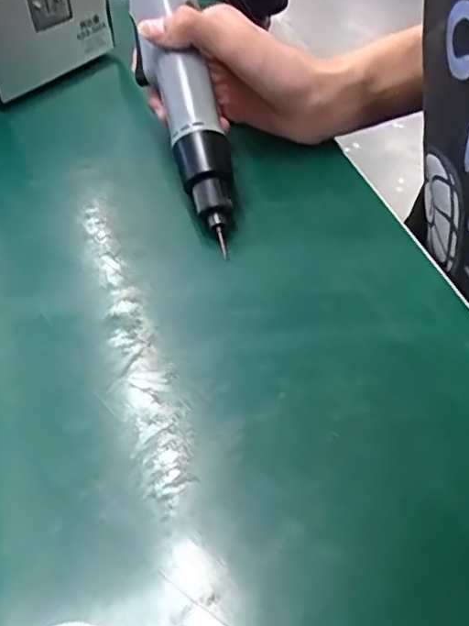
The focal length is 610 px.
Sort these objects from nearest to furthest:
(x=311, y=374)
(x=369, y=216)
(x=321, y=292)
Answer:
(x=311, y=374)
(x=321, y=292)
(x=369, y=216)

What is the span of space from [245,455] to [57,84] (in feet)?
1.349

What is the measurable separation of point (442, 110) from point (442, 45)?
0.030 metres

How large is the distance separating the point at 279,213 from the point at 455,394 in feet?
0.550

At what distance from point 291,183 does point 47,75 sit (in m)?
0.255

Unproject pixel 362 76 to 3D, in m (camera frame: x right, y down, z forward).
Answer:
(0.086, -0.158, 0.409)

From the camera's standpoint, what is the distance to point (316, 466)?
0.255 meters

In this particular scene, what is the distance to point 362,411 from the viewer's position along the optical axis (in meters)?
0.275

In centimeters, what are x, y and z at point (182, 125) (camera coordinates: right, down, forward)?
(-3.1, -11.2, 37.1)

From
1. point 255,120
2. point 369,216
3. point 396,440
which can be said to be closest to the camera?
point 396,440

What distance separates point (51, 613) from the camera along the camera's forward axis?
22.9cm

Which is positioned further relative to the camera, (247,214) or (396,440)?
(247,214)

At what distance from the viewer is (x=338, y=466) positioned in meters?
0.254

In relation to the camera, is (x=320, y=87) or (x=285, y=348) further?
(x=320, y=87)

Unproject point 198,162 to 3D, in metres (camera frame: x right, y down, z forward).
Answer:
(-0.021, -0.088, 0.360)

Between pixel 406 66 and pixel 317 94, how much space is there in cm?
7.2

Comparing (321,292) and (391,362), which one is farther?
(321,292)

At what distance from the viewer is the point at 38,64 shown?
1.698 ft

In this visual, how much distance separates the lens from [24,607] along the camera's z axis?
0.231 meters

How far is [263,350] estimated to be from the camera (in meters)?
0.304

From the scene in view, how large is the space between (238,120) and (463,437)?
0.298 meters

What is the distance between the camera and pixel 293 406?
10.99 inches

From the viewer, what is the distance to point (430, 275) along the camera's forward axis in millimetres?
339
